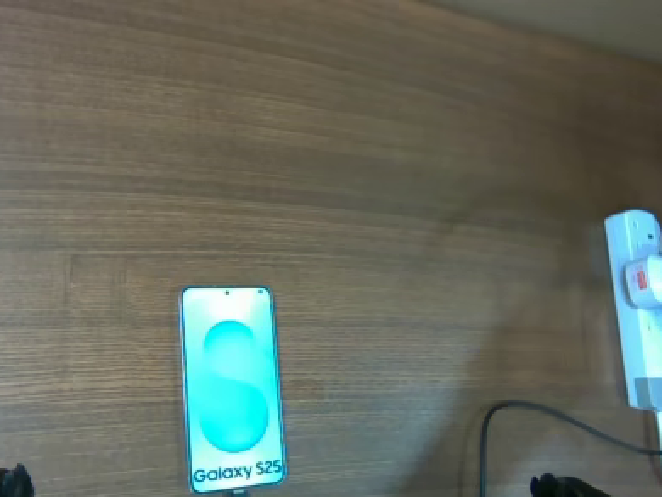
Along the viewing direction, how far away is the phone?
16.0 in

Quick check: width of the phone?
2.7 in

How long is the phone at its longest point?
5.7 in

